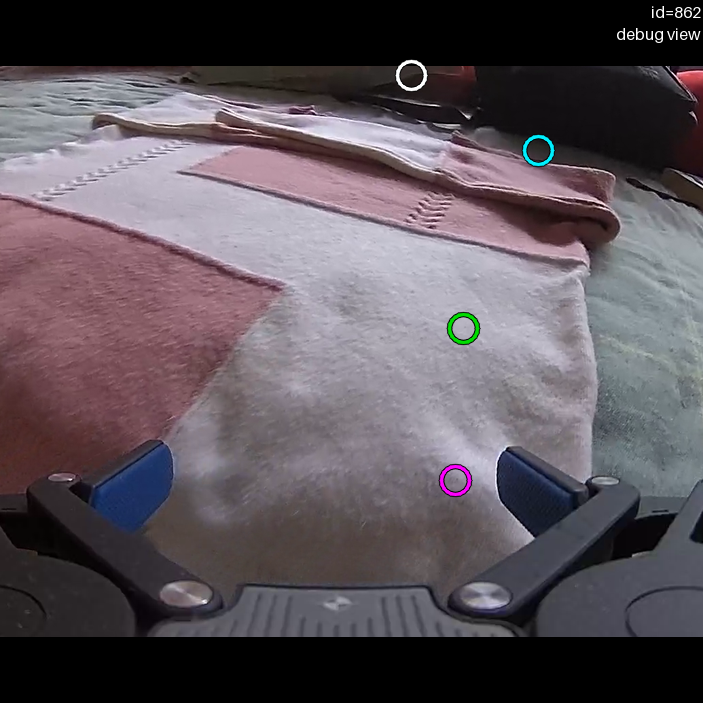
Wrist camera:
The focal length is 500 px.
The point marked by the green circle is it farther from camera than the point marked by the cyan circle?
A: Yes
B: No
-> B
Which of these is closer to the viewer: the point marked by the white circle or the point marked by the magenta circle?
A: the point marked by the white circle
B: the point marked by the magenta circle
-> B
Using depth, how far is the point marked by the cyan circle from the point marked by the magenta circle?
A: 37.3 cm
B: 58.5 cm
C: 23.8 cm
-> B
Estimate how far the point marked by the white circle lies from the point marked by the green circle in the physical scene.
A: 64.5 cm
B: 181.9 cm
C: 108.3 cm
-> A
